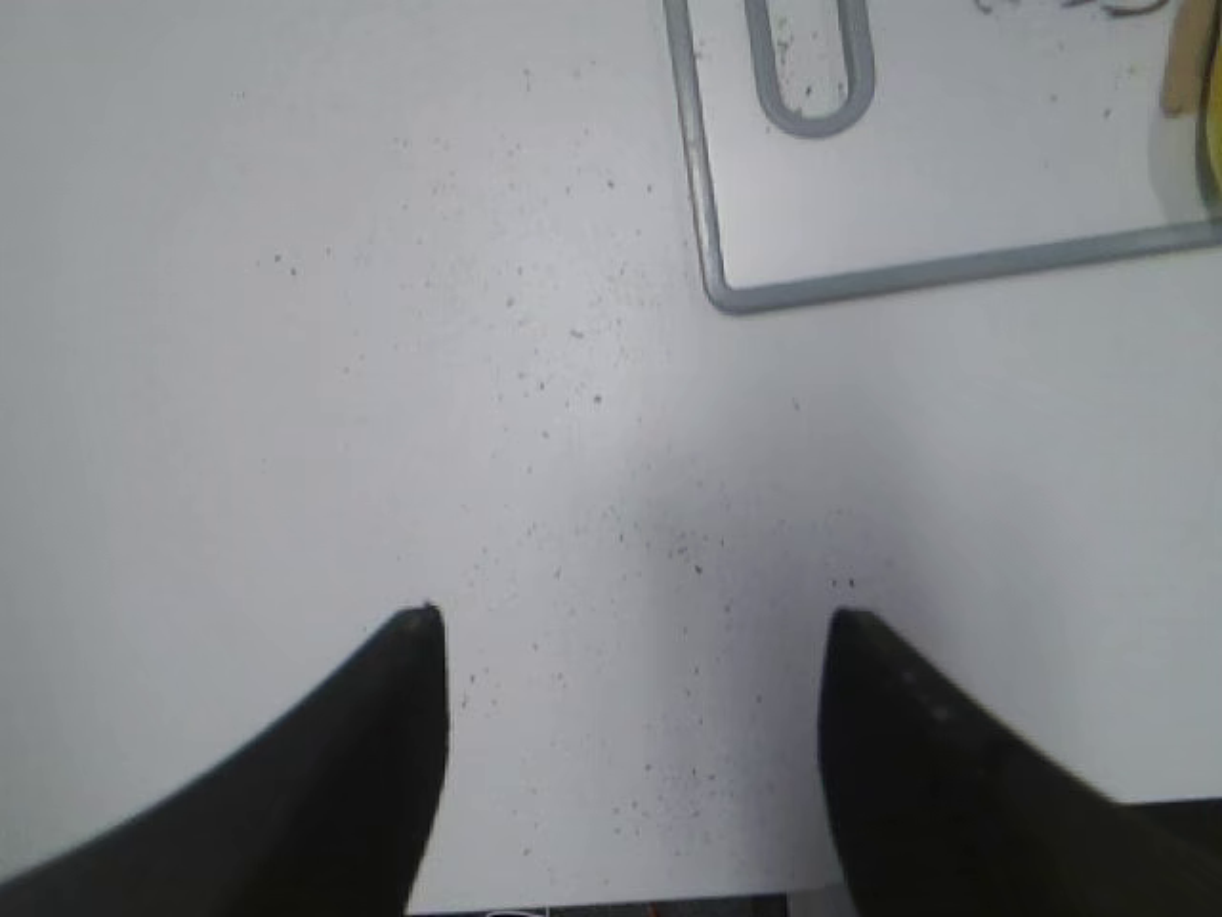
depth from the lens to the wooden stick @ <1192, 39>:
12.5 in
